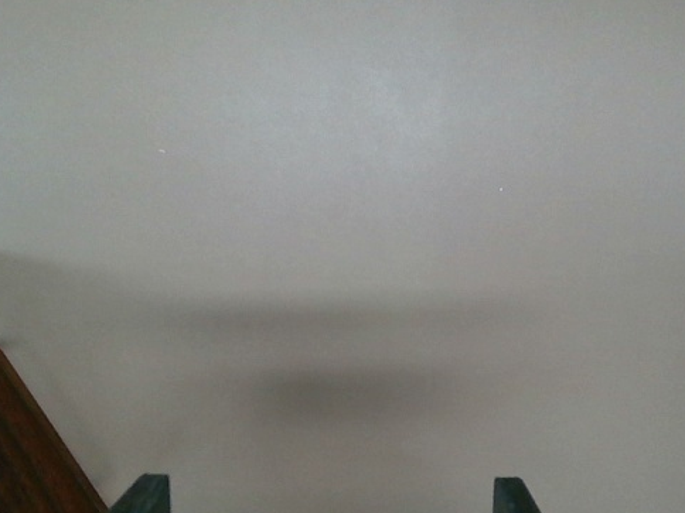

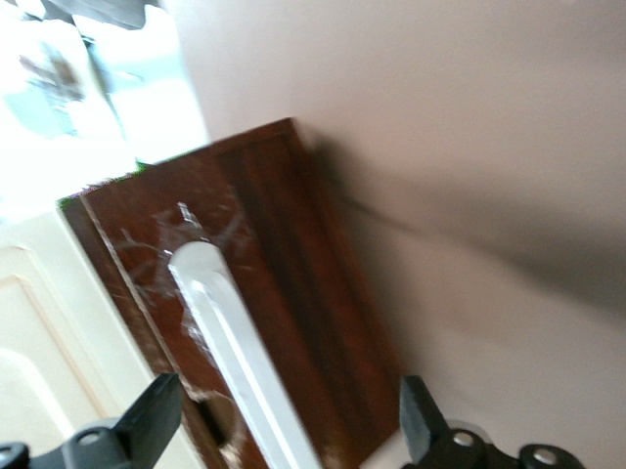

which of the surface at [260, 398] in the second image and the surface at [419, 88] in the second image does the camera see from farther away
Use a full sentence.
Comparing the surface at [419, 88] in the second image and the surface at [260, 398] in the second image, the more distant object is the surface at [260, 398] in the second image.
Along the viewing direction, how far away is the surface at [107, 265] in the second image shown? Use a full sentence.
In camera coordinates, the surface at [107, 265] in the second image shown has a depth of 28.8 centimeters.
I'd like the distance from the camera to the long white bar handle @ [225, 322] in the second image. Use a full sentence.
The camera sees the long white bar handle @ [225, 322] in the second image at a depth of 28.6 centimeters.
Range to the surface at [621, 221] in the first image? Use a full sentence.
The surface at [621, 221] in the first image is at a depth of 54.3 centimeters.
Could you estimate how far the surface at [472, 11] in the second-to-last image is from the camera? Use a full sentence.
The depth at the surface at [472, 11] in the second-to-last image is 51.6 centimeters.
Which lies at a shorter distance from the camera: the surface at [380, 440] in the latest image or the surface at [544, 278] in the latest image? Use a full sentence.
Comparing how far the surface at [380, 440] in the latest image and the surface at [544, 278] in the latest image are from the camera, the nearer is the surface at [544, 278] in the latest image.
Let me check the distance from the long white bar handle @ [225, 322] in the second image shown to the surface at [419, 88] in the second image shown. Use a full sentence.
The estimated distance from the surface at [419, 88] in the second image shown to the long white bar handle @ [225, 322] in the second image shown is 21.2 centimeters.
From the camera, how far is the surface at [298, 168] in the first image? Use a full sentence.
The distance between the lens and the surface at [298, 168] in the first image is 54.3 centimeters.
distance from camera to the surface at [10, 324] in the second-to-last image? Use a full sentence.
The image puts the surface at [10, 324] in the second-to-last image at a depth of 57.5 centimeters.
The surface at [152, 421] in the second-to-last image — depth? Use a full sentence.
The camera is separated from the surface at [152, 421] in the second-to-last image by 58.9 centimeters.
